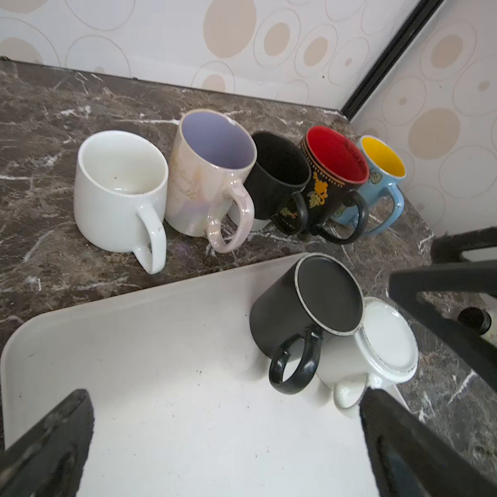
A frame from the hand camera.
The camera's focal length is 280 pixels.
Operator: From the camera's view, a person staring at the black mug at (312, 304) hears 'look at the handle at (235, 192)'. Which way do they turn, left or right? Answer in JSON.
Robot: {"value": "left"}
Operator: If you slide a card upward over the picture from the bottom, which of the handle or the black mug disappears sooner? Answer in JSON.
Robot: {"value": "the black mug"}
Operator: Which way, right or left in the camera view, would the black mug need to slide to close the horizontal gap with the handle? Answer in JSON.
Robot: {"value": "left"}
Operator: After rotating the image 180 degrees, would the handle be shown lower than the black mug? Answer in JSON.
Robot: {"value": "yes"}
